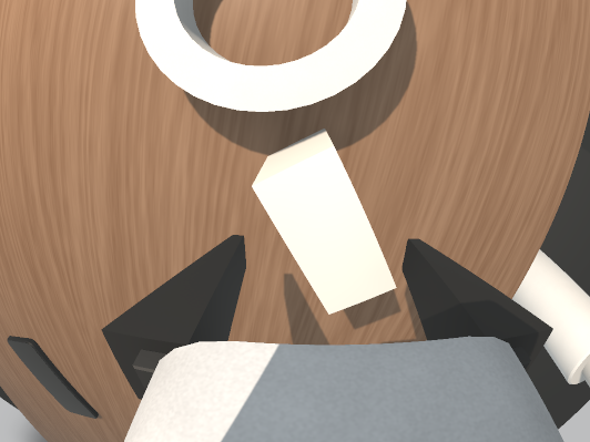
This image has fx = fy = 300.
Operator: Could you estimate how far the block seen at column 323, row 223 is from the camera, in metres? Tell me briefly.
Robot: It's about 0.108 meters away.
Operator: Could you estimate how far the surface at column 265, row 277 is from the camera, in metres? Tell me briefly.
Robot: It's about 0.176 meters away.
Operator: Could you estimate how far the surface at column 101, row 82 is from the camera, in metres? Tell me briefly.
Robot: It's about 0.129 meters away.
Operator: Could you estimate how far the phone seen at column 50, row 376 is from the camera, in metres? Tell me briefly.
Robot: It's about 0.247 meters away.
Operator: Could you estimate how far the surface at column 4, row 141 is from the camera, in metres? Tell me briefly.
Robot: It's about 0.141 meters away.
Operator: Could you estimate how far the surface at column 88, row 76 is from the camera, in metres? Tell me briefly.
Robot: It's about 0.128 meters away.
